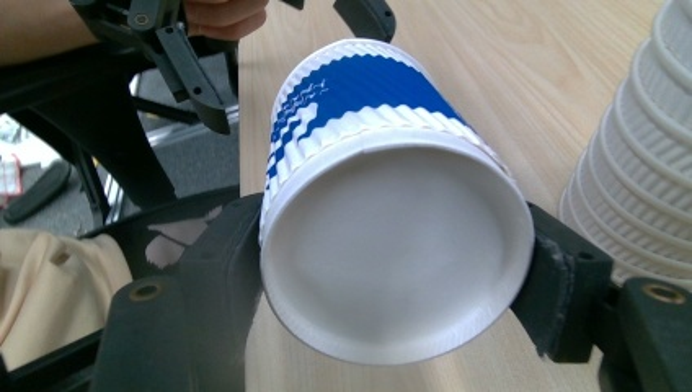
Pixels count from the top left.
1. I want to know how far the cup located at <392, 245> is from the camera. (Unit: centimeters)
7.3 centimeters.
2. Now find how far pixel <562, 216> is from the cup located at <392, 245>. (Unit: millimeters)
159 millimeters.
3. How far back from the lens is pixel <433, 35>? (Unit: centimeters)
31.2 centimeters.
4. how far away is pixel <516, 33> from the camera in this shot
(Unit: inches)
11.4 inches.
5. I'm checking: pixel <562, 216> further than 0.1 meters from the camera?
Yes.
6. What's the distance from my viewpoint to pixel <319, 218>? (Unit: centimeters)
6.9 centimeters.
